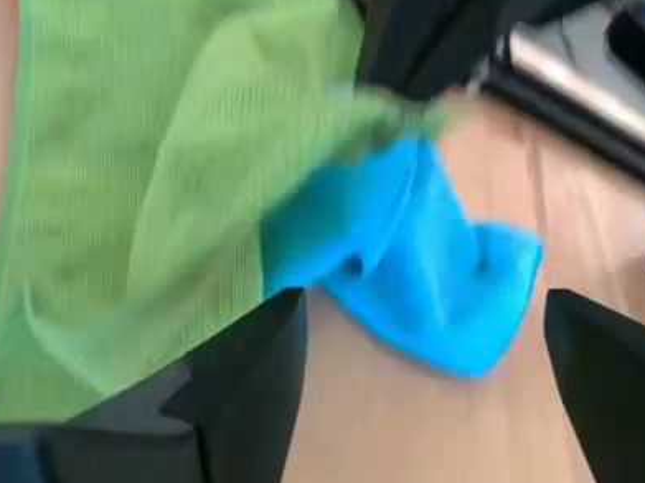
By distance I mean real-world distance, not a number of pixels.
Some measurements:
Kindly provide the distance between the spot at pixel 502,78 and the spot at pixel 319,412.
Answer:
Just about 42.3 cm.
does the spot at pixel 281,299 sit closer to the lens than the spot at pixel 502,78 does
Yes or no?
Answer:
yes
Is the spot at pixel 411,355 in excess of 20 cm from the lens? Yes or no?
Answer:
yes
Give me the depth of the spot at pixel 23,218.
Answer:
Close to 26.4 cm.
Is the spot at pixel 127,460 nearer the camera than the spot at pixel 319,412, or is it the reverse?
Answer:
The spot at pixel 127,460 is closest.
